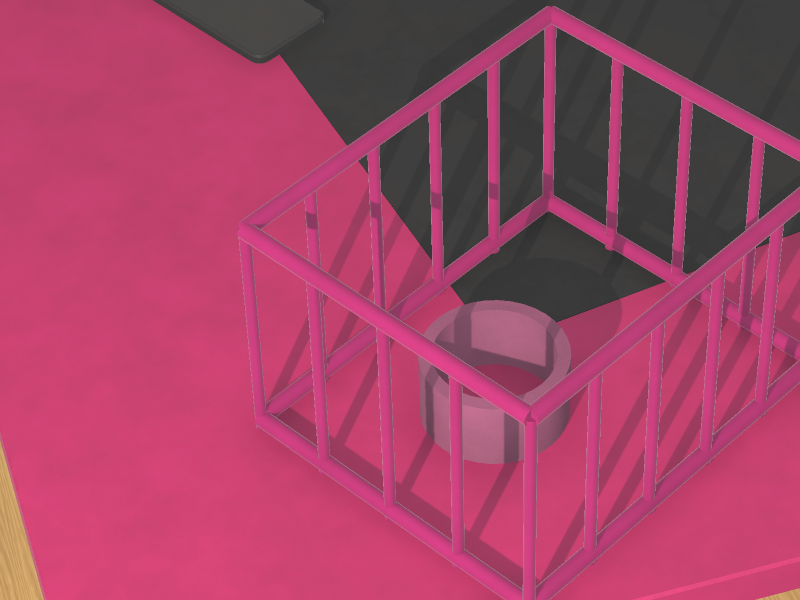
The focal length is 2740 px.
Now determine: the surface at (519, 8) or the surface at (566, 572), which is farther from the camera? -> surface at (519, 8)
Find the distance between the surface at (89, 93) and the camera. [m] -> 1.92
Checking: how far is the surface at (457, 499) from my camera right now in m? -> 1.56
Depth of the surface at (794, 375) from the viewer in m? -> 1.69
